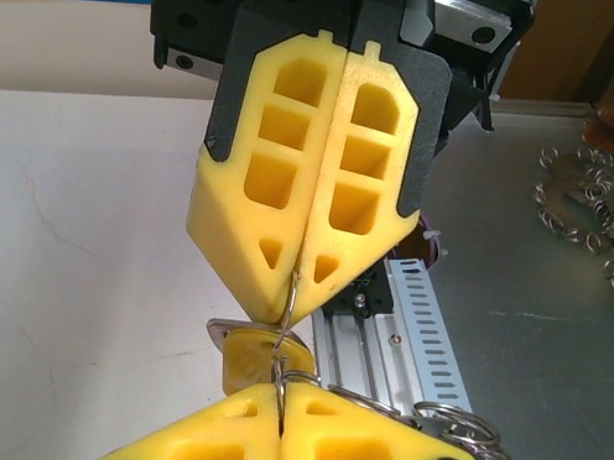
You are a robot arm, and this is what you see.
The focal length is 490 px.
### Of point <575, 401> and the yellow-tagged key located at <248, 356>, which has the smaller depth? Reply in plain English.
The nearer to the camera, of point <575, 401> and the yellow-tagged key located at <248, 356>, is the yellow-tagged key located at <248, 356>.

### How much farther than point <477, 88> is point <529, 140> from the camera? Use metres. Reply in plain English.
Along the optical axis, point <529, 140> lies beyond point <477, 88> by 0.595 m.

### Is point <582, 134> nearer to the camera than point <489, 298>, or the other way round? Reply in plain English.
In the comparison between point <489, 298> and point <582, 134>, the closer to the camera is point <489, 298>.

